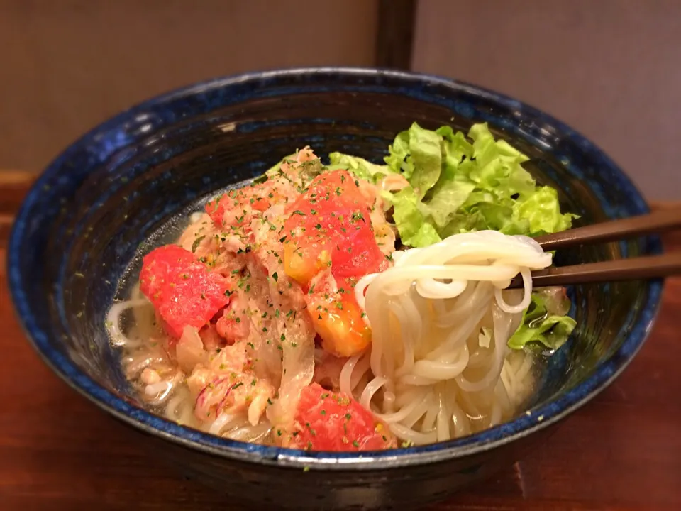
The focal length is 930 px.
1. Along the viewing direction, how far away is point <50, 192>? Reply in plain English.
It's about 315 mm away.
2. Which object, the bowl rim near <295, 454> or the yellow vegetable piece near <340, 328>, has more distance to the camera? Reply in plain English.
The yellow vegetable piece is further away.
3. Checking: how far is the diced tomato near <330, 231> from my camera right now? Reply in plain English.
311 mm, roughly.
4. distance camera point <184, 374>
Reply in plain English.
That's 326 mm.
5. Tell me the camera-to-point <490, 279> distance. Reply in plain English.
Close to 291 mm.
